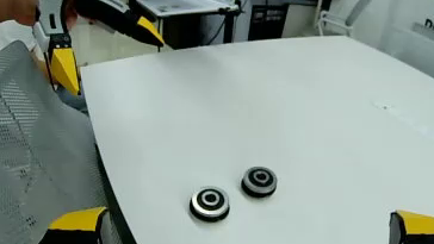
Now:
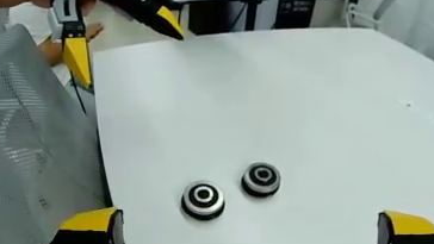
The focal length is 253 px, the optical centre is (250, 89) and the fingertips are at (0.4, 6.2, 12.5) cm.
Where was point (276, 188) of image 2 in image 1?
[273, 189]
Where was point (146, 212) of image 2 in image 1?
[157, 217]
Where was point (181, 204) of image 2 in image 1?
[190, 207]
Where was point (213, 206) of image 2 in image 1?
[220, 209]
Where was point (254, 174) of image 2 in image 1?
[253, 177]
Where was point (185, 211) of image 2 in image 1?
[193, 214]
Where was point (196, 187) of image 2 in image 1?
[203, 192]
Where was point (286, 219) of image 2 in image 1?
[286, 219]
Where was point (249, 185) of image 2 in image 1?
[249, 187]
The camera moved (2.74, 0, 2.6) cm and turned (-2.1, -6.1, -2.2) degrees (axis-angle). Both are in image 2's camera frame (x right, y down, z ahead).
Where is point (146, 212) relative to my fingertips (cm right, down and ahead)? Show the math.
Same point in image 1: (157, 217)
Lens distortion: large, but it has little effect on this depth
Corrected for the turn = (157, 217) rotated by (2.1, 6.1, 2.2) degrees = (183, 199)
Parallax in x = 183 - 146 = 37 px
Pixels from centre = 183 - 250 = -67 px
Depth = (focal length * move right - pixels from centre * move ahead) / parallax = (253 * 2.74 - (-67) * 2.6) / 37 = (693.22 - (-174.2)) / 37 = 867.42 / 37 = 23.4 cm
Right of the camera ≈ -11.3 cm
Down from the camera ≈ 13.4 cm
From the fingertips = (right, down, depth) - fingertips = (-11.3, 13.4, 23.4) - (0.4, 6.2, 12.5) = (-11.7, 7.2, 10.9) cm
Between the fingers? no
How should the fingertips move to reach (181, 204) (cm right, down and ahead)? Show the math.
Same point in image 1: (190, 207)
Lens distortion: large, but it has little effect on this depth
Corrected for the turn = (190, 207) rotated by (2.1, 6.1, 2.2) degrees = (214, 192)
Parallax in x = 214 - 181 = 33 px
Pixels from centre = 214 - 250 = -36 px
Depth = (focal length * move right - pixels from centre * move ahead) / parallax = (253 * 2.74 - (-36) * 2.6) / 33 = (693.22 - (-93.6)) / 33 = 786.82 / 33 = 23.8 cm
Right of the camera ≈ -7.2 cm
Down from the camera ≈ 12.0 cm
From the fingertips = (right, down, depth) - fingertips = (-7.2, 12.0, 23.8) - (0.4, 6.2, 12.5) = (-7.6, 5.8, 11.3) cm
Between the fingers? no
